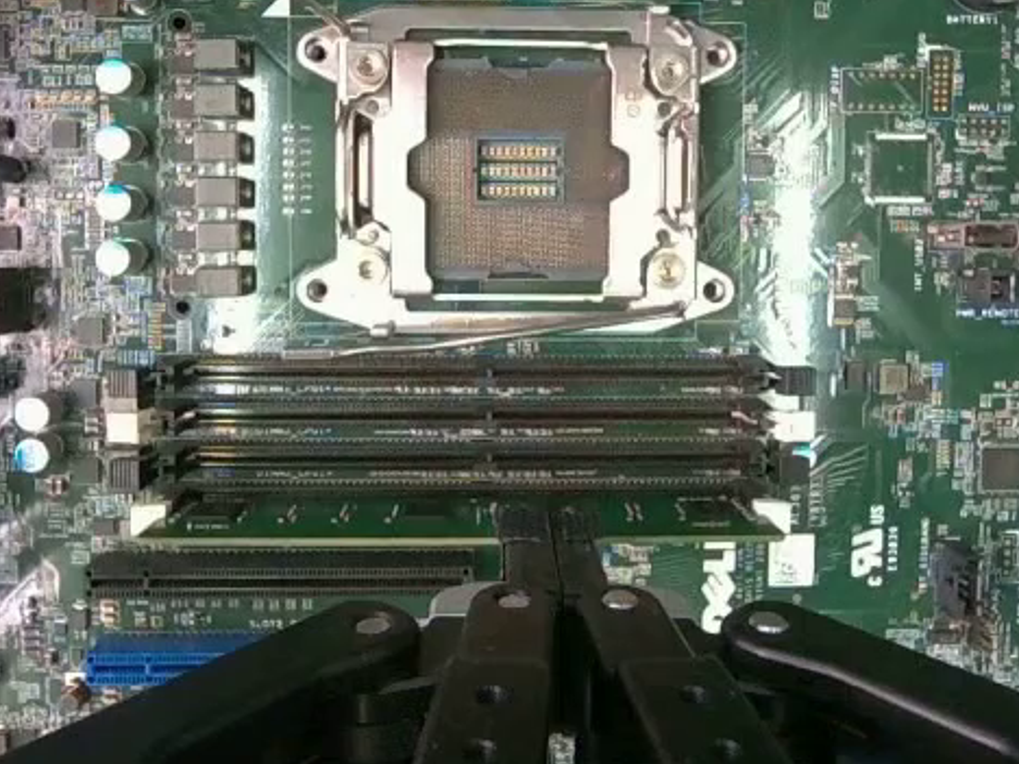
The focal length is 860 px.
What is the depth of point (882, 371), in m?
0.209
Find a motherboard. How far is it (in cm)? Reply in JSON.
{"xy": [652, 218], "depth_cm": 20.1}
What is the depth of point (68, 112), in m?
0.200
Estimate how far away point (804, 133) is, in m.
0.206
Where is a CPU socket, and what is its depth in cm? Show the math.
Location: (517, 146)
Endpoints: (339, 169), (698, 173)
Size in the image = √((698 − 339)² + (173 − 169)²) = 359 px
Real size ≈ 8.4 cm
Depth = focal length × real size / size in the image = 860 × 8.4 / 359 = 20.1 cm
